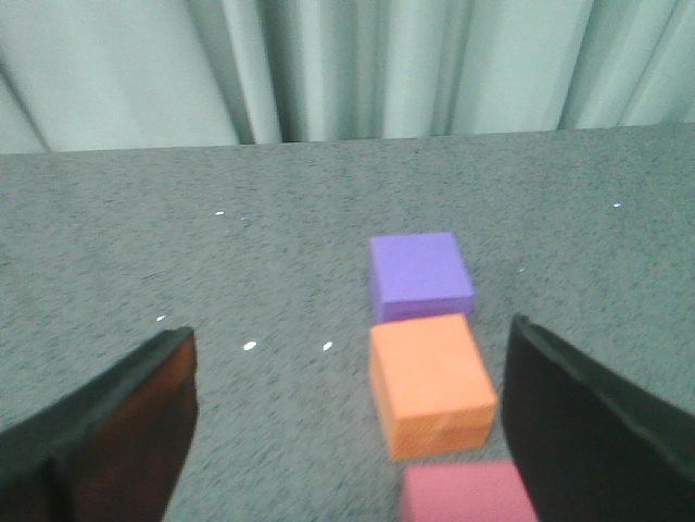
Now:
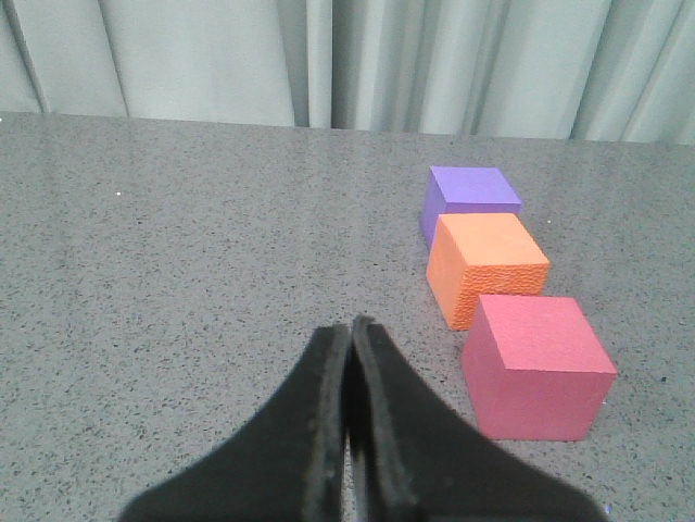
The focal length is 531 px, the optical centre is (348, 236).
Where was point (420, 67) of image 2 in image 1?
[377, 62]
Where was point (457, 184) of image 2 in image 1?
[399, 267]
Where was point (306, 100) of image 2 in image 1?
[248, 111]
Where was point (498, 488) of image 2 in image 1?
on the gripper
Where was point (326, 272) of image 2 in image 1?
[253, 381]
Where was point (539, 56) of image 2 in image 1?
[516, 41]
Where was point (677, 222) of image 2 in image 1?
[673, 255]
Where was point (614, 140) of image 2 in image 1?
[610, 126]
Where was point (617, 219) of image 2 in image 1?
[602, 257]
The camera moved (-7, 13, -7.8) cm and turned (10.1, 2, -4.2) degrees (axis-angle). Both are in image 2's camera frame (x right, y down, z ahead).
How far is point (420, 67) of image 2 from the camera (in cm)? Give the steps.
Match in image 1: (377, 62)
Lens distortion: small
Without the rotation = (377, 62) rotated by (-10.1, -2, 4.2) degrees = (366, 163)
Shift in y = 163 − 67 = 96 px
Pixels from centre = 163 − 236 = -73 px
Depth = (focal length × move down − pixels from centre × move ahead) / shift = (531 × 13 − (-73) × (-7.8)) / 96 = (6903 − 569.4) / 96 = 6333.6 / 96 = 66.0 cm
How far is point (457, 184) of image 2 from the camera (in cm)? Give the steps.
Match in image 1: (399, 267)
Lens distortion: small
Without the rotation = (399, 267) rotated by (-10.1, -2, 4.2) degrees = (375, 366)
Shift in y = 366 − 184 = 182 px
Pixels from centre = 366 − 236 = 130 px
Depth = (focal length × move down − pixels from centre × move ahead) / shift = (531 × 13 − 130 × (-7.8)) / 182 = (6903 − (-1014)) / 182 = 7917 / 182 = 43.5 cm
